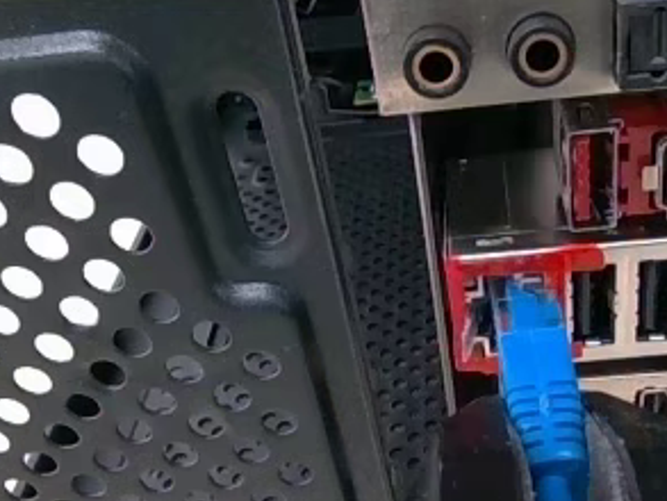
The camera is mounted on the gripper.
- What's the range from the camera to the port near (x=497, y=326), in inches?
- Roughly 4.5 in.
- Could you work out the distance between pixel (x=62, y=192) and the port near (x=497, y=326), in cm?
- Roughly 5.5 cm.
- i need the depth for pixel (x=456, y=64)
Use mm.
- Roughly 98 mm.
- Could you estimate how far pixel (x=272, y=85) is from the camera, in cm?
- Roughly 10.2 cm.
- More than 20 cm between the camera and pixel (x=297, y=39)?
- No.
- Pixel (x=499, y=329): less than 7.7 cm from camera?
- No.
